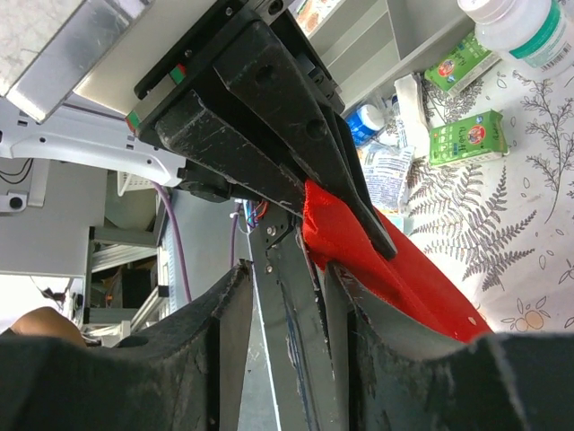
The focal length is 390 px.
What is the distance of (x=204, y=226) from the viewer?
2.584 feet

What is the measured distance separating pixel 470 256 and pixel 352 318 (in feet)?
0.868

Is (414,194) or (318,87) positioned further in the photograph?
(414,194)

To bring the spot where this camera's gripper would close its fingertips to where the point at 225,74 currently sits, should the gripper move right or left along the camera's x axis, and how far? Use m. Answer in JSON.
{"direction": "left", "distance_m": 0.021}

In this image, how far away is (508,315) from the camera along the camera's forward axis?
0.285 m

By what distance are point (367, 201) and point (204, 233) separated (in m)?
0.621

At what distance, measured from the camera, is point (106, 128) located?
1.436 feet

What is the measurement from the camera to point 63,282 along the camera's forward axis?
9.399 ft

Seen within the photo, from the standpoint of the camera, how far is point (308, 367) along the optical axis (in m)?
0.458

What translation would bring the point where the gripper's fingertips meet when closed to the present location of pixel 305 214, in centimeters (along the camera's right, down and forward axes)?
(0.7, -2.1, 0.5)

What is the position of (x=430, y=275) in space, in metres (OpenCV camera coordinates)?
(0.073, 0.031, 0.197)

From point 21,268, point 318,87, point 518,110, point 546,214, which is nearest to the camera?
point 318,87

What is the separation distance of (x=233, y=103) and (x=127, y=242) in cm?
256.9

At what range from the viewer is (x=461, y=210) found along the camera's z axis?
329 millimetres

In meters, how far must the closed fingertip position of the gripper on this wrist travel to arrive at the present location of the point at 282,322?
0.384

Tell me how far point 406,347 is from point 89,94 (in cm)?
12.4

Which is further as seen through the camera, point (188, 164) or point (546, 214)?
point (188, 164)

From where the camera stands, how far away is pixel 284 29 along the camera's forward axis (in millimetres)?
161

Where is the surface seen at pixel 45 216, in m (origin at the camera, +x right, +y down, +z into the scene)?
(-1.391, 0.008, 2.229)

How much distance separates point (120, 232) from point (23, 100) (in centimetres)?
262.1

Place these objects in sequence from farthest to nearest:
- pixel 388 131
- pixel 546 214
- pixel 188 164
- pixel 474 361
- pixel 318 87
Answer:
pixel 188 164 → pixel 388 131 → pixel 546 214 → pixel 318 87 → pixel 474 361

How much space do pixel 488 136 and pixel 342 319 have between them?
0.261 meters

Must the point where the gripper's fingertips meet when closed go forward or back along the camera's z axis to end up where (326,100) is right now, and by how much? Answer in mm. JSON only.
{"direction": "forward", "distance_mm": 39}

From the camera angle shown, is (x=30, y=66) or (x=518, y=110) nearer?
(x=30, y=66)

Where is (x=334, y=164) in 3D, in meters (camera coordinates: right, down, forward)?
(0.020, -0.021, 0.164)

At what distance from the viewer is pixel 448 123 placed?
1.087 ft

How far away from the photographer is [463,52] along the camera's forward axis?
325 millimetres
